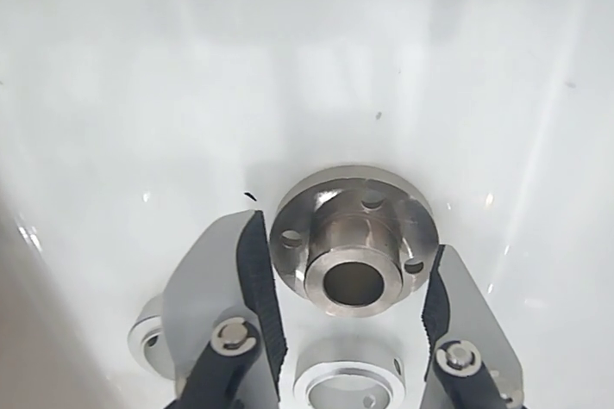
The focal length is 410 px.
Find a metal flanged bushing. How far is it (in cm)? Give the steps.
Location: (354, 233)
Opposite edges: (288, 284), (419, 193)
Apparent size = √((419 - 288)² + (284 - 193)²) = 160 px
Real size ≈ 5.2 cm
Depth = focal length · real size / apparent size = 410 · 5.2 / 160 = 13.3 cm
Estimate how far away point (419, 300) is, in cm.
16.4
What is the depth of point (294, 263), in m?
0.13
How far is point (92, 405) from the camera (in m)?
0.20
